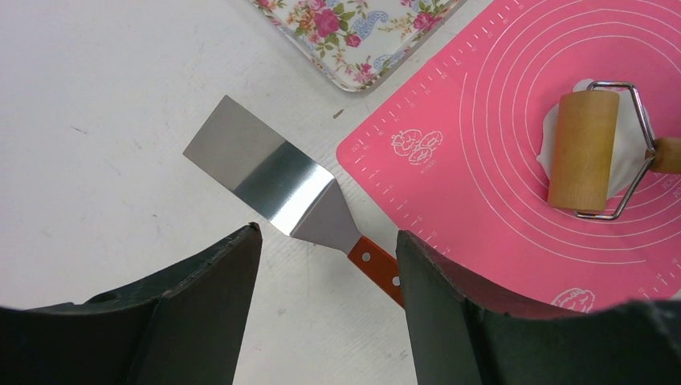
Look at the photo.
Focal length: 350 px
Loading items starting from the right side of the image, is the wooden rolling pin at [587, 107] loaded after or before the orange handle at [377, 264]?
before
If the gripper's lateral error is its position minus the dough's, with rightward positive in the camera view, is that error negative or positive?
negative
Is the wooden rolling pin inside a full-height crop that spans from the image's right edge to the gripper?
yes
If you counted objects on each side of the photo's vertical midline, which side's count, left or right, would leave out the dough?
left
